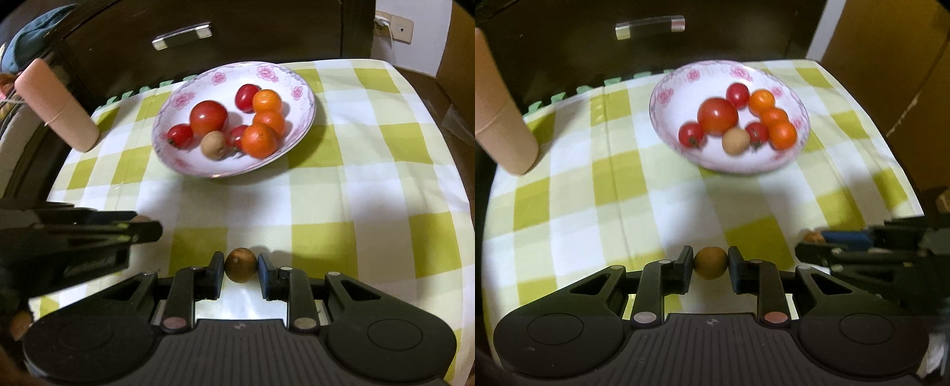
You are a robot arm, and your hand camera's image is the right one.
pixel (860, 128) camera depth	289 millimetres.
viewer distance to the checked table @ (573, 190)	204 millimetres.
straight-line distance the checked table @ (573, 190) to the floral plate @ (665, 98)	150 millimetres.
